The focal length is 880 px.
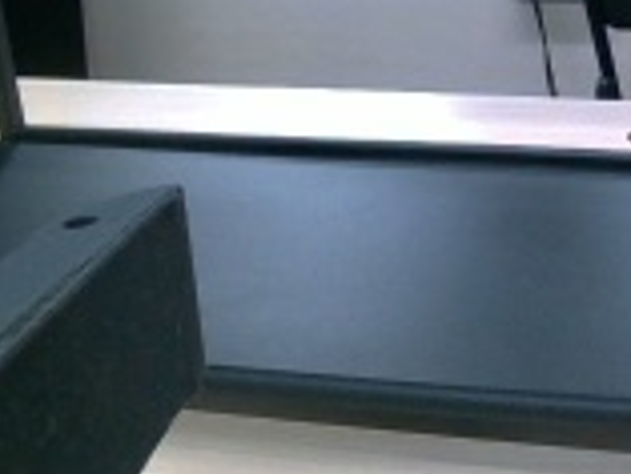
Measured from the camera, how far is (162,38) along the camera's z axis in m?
1.871

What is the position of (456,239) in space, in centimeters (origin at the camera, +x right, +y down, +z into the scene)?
(4.8, 0.1, 29.6)

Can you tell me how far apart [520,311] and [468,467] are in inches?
2.05

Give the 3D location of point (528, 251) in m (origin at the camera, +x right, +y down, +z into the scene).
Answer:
(0.069, 0.005, 0.280)

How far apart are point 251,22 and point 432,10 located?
370mm

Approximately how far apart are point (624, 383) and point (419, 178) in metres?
0.166

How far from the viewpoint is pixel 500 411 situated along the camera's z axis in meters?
0.202

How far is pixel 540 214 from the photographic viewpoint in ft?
1.016

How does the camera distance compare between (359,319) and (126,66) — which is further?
(126,66)

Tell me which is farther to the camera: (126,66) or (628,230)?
(126,66)

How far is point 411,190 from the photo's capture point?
1.121 feet

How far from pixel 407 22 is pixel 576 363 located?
1.529 metres

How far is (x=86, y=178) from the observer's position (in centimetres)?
39.0

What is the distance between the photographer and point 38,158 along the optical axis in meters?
0.425

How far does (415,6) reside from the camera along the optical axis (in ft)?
5.417

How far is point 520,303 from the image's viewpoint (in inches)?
9.70

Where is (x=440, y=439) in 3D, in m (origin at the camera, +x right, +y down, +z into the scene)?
(0.031, 0.050, 0.217)

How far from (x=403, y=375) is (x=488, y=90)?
151.2cm

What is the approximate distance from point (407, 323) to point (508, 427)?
0.043 meters

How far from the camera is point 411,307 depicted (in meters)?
0.251
